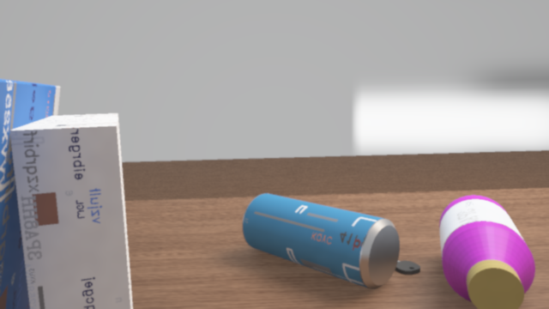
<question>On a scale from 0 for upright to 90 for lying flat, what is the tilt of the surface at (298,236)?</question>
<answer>approximately 15 deg</answer>
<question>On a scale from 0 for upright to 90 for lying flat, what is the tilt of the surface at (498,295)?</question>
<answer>approximately 0 deg</answer>
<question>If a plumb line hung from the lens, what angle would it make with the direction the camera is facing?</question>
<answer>approximately 81 deg</answer>
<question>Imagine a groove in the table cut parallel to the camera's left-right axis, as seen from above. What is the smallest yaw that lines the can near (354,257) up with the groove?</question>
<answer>approximately 44 deg</answer>
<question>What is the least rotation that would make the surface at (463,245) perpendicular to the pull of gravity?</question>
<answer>approximately 52 deg</answer>
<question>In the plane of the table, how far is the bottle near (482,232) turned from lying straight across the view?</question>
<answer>approximately 71 deg</answer>
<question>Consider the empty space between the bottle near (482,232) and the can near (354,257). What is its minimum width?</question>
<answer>approximately 30mm</answer>
